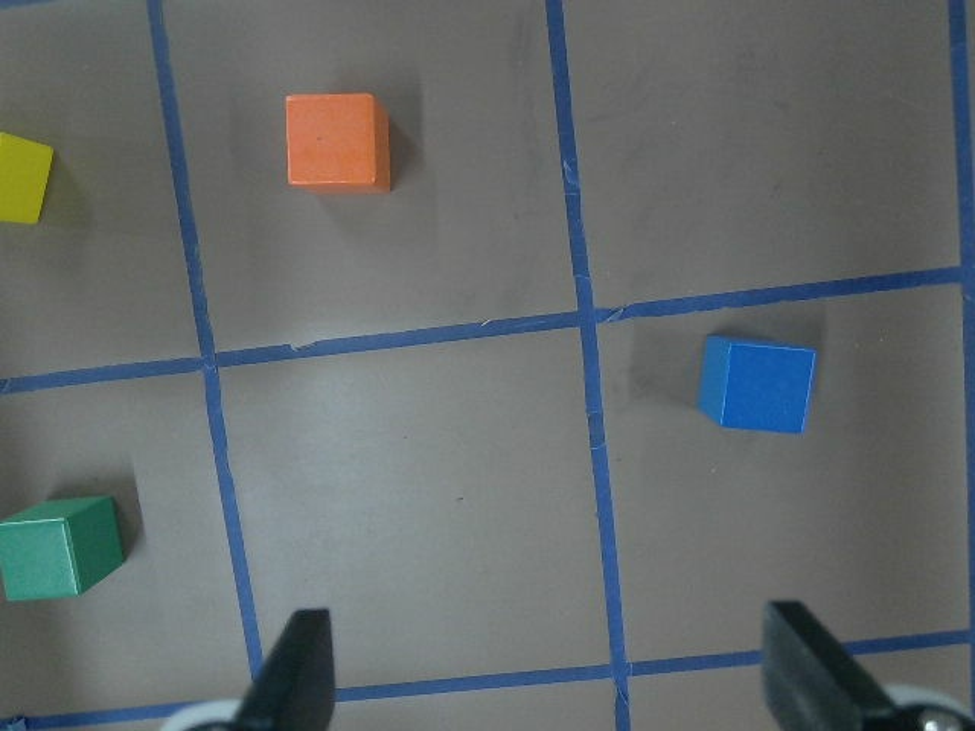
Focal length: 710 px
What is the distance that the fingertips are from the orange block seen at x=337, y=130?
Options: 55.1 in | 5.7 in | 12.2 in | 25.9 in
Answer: 12.2 in
